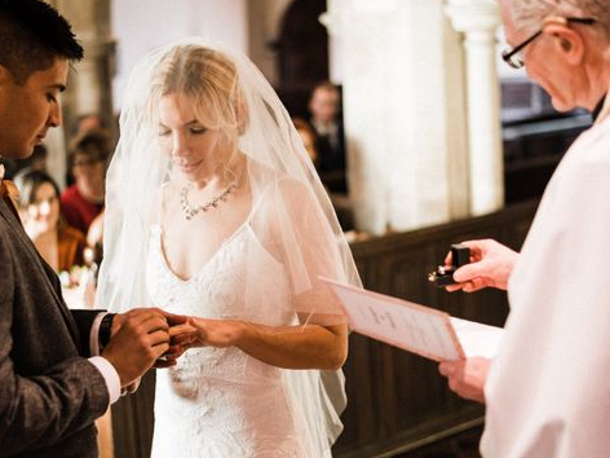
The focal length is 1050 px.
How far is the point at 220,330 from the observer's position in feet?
8.40

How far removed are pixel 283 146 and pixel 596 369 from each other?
4.02ft

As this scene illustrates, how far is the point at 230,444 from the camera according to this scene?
268 cm

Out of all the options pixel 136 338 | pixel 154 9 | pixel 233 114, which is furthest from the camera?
pixel 154 9

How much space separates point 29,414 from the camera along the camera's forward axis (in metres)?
1.81

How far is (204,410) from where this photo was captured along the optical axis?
2715mm

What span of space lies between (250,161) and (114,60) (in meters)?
5.30

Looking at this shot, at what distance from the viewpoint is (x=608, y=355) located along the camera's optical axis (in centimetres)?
177

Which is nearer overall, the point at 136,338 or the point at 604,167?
the point at 604,167

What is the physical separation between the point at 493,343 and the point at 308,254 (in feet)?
1.93

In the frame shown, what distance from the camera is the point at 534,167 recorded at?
8379 millimetres

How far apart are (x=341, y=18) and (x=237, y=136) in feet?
13.3

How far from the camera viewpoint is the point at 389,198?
6836 mm

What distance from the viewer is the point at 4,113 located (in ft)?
6.40

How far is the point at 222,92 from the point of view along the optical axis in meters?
2.66

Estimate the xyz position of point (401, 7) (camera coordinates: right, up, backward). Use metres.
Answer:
(0.58, 1.34, -6.41)

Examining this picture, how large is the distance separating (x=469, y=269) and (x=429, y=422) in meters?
3.49

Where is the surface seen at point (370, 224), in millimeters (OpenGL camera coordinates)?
(426, 30, -6898)

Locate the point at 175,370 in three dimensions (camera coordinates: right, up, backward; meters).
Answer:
(-0.34, -0.37, -2.76)

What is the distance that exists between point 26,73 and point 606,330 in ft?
3.74

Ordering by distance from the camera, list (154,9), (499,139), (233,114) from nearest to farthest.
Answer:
(233,114) < (499,139) < (154,9)

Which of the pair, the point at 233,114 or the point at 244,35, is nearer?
the point at 233,114

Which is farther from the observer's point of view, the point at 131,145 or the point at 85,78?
the point at 85,78
